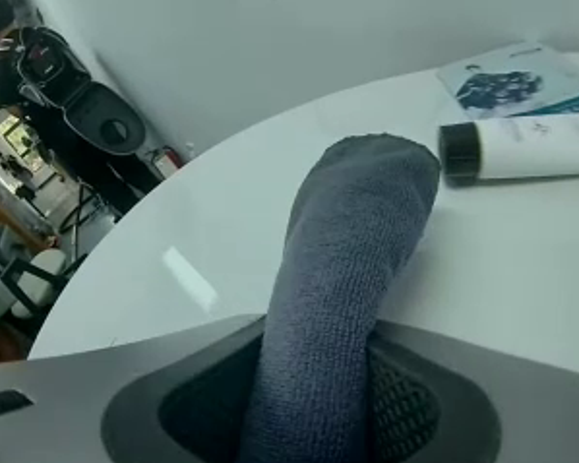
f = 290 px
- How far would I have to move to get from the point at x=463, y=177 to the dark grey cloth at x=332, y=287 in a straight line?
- I get 0.117 metres.
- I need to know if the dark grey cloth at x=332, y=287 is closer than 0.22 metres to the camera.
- Yep.
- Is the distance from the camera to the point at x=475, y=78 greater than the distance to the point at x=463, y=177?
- Yep.
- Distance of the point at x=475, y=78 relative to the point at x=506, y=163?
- Close to 0.128 metres.
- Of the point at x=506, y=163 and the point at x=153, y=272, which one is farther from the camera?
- That would be the point at x=153, y=272.
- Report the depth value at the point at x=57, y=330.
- Maybe 0.268 metres.
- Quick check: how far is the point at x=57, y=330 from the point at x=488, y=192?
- approx 0.401 metres
